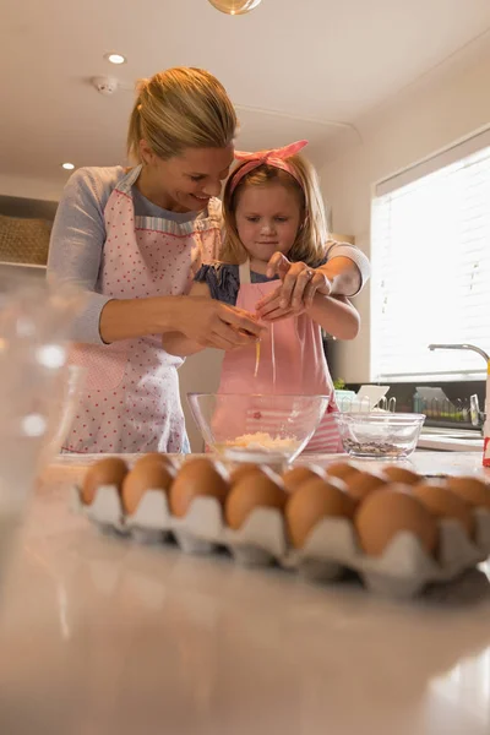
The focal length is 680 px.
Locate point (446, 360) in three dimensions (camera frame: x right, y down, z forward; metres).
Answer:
(0.92, -0.03, 3.10)

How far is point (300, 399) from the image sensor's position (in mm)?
738

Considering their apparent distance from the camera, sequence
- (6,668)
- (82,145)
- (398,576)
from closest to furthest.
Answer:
(6,668)
(398,576)
(82,145)

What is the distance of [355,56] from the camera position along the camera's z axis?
2805mm

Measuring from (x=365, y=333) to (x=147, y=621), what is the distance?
3338 millimetres

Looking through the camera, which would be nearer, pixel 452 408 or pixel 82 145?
pixel 452 408

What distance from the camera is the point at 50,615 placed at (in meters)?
0.30

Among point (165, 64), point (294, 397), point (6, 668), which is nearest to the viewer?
point (6, 668)

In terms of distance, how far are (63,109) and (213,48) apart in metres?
0.99

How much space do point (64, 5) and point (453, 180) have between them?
175cm

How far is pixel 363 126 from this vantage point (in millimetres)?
3482

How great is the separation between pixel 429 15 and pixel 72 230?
6.01ft

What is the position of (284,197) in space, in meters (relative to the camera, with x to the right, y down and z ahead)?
(0.08, -0.35, 1.42)

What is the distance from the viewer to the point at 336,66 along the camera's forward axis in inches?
114

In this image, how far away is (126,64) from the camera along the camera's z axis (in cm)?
290

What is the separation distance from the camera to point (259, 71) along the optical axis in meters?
2.95

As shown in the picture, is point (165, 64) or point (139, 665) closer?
point (139, 665)

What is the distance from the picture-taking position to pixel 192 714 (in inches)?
8.2

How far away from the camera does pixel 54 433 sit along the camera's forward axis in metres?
0.25

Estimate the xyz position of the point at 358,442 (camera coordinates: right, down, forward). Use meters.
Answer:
(0.17, 0.11, 1.00)

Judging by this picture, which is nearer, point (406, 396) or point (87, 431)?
point (87, 431)

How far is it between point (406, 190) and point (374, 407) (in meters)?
1.12

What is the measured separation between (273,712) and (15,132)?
154 inches
